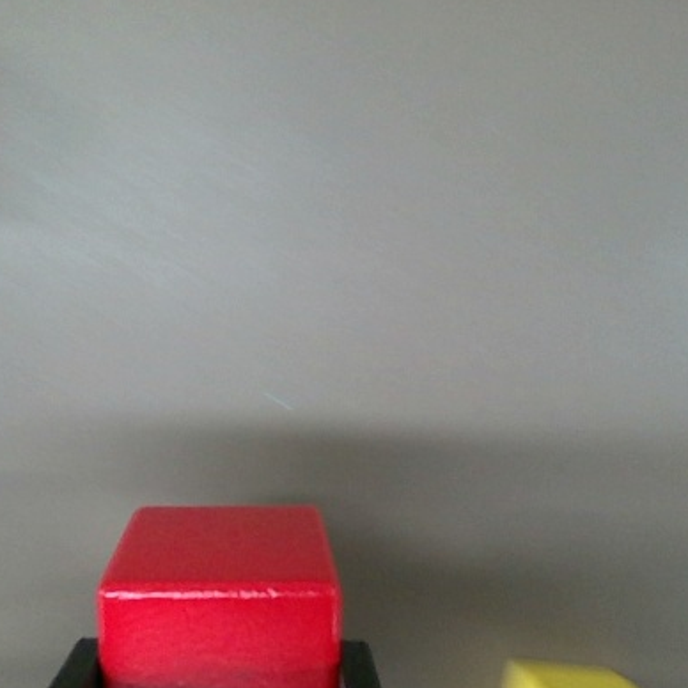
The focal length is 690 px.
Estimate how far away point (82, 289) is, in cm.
27.8
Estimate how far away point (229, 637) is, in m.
0.146
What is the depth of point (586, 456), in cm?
29.3
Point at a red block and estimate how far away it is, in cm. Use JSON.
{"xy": [217, 596], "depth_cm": 14.5}
